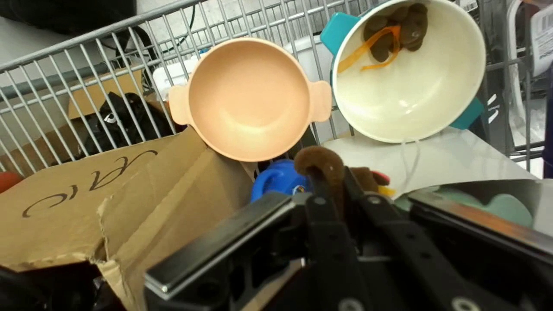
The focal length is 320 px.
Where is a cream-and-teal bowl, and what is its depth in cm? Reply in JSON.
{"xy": [411, 95], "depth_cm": 31.8}
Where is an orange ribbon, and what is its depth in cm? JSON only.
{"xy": [361, 52], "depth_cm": 29.7}
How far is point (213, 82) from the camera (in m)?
0.32
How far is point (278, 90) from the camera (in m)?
0.32
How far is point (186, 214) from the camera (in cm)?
25.3
